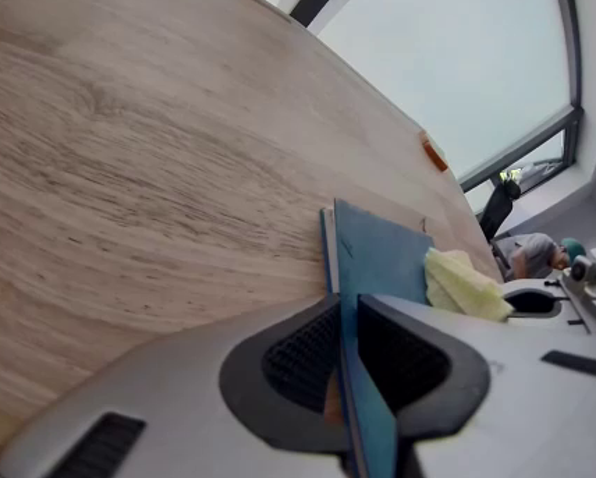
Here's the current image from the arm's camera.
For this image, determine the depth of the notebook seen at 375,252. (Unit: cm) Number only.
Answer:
14.0
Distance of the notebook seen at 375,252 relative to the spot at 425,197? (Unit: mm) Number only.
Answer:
207
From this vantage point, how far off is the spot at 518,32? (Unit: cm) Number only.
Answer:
30.9
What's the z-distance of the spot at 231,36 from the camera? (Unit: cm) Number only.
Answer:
16.7
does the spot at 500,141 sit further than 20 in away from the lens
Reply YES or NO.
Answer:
YES
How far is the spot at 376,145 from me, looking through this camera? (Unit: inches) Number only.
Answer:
9.8
